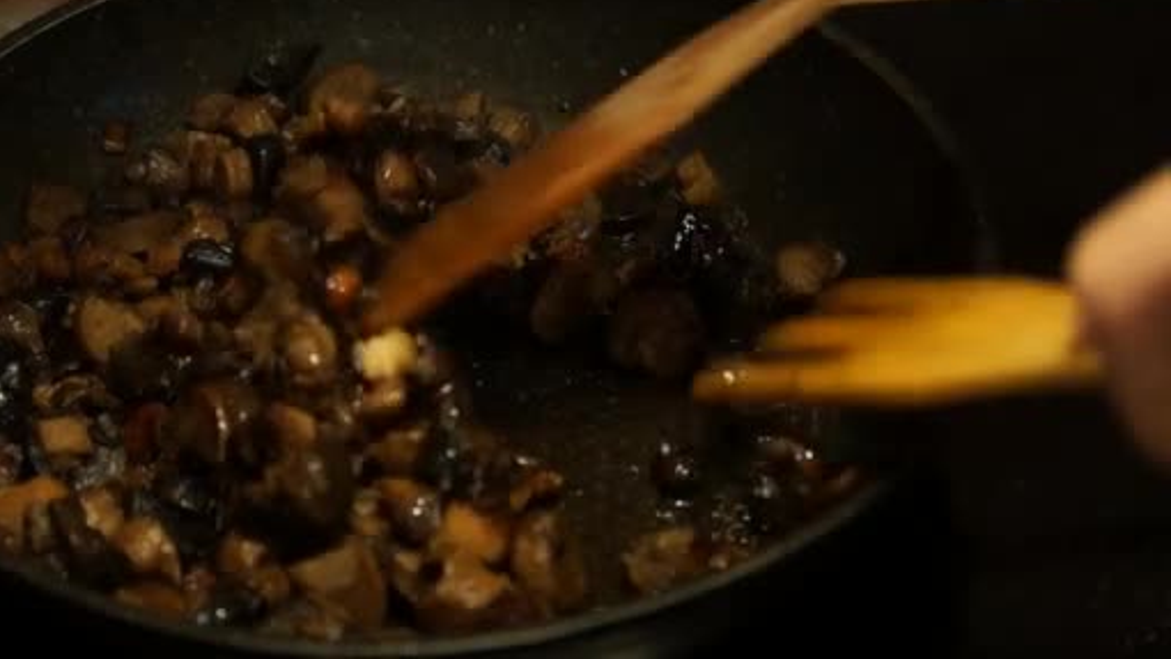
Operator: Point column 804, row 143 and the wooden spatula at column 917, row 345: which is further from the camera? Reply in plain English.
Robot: That would be point column 804, row 143.
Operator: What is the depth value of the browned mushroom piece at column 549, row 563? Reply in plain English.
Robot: Roughly 67.6 centimeters.
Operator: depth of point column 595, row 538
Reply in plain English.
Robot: The camera is 71.3 centimeters from point column 595, row 538.
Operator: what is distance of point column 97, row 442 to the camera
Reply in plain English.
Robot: That's 72.4 centimeters.
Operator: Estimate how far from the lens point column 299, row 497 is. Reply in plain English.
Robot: 66.6 centimeters, roughly.
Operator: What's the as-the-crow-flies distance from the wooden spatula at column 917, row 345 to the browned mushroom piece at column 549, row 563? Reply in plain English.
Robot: approx 13.2 centimeters
